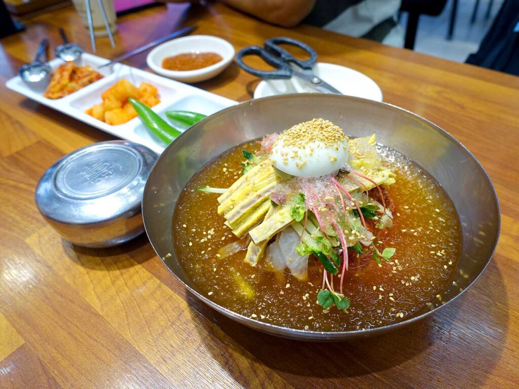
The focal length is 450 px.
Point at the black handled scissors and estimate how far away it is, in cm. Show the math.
Location: (285, 63)
Opposite edges: (241, 49), (341, 93)
Apparent size = √((341 - 241)² + (93 - 49)²) = 109 px
Physical size ≈ 12.3 cm
Depth = focal length · physical size / apparent size = 450 · 12.3 / 109 = 50.8 cm
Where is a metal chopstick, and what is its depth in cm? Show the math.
Location: (150, 44)
Opposite edges: (98, 67), (195, 26)
Apparent size = √((195 - 98)² + (67 - 26)²) = 105 px
Physical size ≈ 15.1 cm
Depth = focal length · physical size / apparent size = 450 · 15.1 / 105 = 64.7 cm
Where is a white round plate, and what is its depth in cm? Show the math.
Location: (328, 76)
Opposite edges: (256, 87), (375, 83)
Apparent size = √((375 - 256)² + (87 - 83)²) = 119 px
Physical size ≈ 13.4 cm
Depth = focal length · physical size / apparent size = 450 · 13.4 / 119 = 50.7 cm
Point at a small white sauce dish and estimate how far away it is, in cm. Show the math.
Location: (191, 47)
Opposite edges: (147, 61), (234, 52)
Apparent size = √((234 - 147)² + (61 - 52)²) = 87 px
Physical size ≈ 11.6 cm
Depth = focal length · physical size / apparent size = 450 · 11.6 / 87 = 60.0 cm
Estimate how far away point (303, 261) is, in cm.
31.4
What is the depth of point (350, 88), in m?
0.508
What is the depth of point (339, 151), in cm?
31.1
